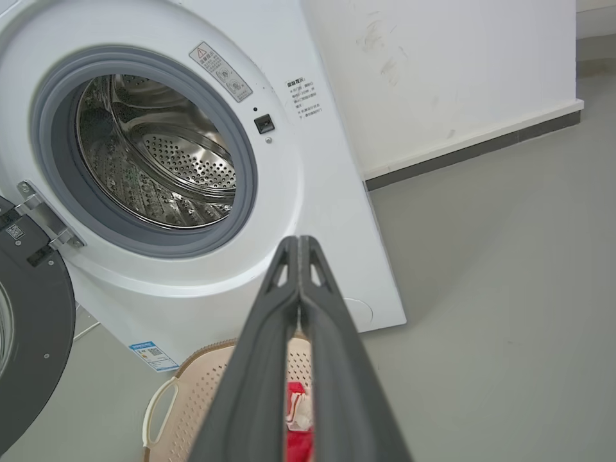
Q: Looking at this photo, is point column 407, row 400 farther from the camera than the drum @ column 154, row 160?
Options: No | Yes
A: No
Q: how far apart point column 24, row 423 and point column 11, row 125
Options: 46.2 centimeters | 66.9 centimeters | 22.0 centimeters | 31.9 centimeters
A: 46.2 centimeters
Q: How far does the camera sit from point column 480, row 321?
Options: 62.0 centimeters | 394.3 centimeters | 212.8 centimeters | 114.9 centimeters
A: 62.0 centimeters
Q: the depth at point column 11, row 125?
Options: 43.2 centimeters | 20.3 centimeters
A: 43.2 centimeters
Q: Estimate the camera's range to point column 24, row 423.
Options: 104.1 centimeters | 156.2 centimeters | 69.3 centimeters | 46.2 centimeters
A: 46.2 centimeters
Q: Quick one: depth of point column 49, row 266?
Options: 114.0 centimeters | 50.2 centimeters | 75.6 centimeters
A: 50.2 centimeters
